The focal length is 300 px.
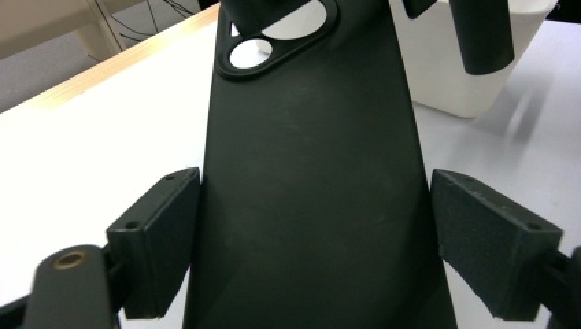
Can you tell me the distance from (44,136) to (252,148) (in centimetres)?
30.7

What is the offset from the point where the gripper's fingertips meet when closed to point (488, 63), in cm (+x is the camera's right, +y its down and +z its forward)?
(9.9, -6.3, 4.8)

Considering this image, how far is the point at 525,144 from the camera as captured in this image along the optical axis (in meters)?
0.245

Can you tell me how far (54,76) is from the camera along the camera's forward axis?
5.321ft

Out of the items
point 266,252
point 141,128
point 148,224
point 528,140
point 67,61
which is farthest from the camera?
point 67,61

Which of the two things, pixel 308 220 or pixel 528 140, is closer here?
pixel 308 220

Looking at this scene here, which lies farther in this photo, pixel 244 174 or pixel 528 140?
pixel 528 140

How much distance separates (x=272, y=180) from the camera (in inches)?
3.49

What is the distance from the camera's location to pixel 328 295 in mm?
82

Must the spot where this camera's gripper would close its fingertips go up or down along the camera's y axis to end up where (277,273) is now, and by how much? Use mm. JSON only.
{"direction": "down", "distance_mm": 23}

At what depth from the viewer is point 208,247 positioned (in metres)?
0.087

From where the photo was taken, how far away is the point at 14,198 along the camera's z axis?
0.795 feet

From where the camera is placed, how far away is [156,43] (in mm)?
444

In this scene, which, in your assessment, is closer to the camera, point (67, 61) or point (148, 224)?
point (148, 224)

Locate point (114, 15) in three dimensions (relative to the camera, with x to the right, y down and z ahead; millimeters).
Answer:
(-942, -797, 1577)

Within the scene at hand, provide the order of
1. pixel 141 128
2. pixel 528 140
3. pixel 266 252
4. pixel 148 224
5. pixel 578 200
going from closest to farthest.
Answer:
pixel 148 224 < pixel 266 252 < pixel 578 200 < pixel 528 140 < pixel 141 128

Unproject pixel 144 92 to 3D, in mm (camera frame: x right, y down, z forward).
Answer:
(-164, -81, 333)

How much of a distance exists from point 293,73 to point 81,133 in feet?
0.927

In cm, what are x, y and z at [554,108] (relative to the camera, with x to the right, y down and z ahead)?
(24.2, -5.1, 27.1)

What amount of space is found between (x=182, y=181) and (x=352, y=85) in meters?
0.062

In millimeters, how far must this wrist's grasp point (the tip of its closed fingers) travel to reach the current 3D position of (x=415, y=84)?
201

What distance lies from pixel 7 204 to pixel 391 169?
0.985 ft

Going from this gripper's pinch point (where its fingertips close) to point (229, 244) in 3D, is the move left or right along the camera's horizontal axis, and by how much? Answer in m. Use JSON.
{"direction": "left", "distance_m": 0.027}

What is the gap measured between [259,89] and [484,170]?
0.211 meters

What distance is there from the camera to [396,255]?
84 millimetres

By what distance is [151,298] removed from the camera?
0.214ft

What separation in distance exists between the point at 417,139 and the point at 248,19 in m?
0.068
